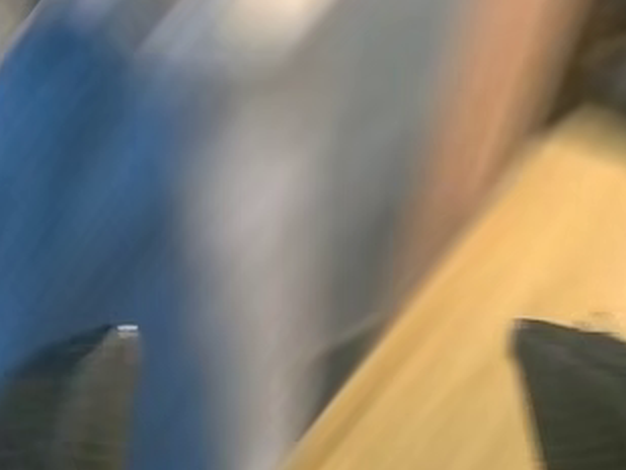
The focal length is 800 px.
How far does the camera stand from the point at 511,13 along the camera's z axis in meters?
0.84

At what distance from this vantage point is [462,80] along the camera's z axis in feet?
2.84

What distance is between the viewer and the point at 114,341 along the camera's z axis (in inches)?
3.52

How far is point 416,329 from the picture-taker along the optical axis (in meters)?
0.41

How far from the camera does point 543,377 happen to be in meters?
0.09

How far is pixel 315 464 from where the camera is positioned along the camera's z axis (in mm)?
337

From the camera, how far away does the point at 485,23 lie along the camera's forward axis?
0.84 m
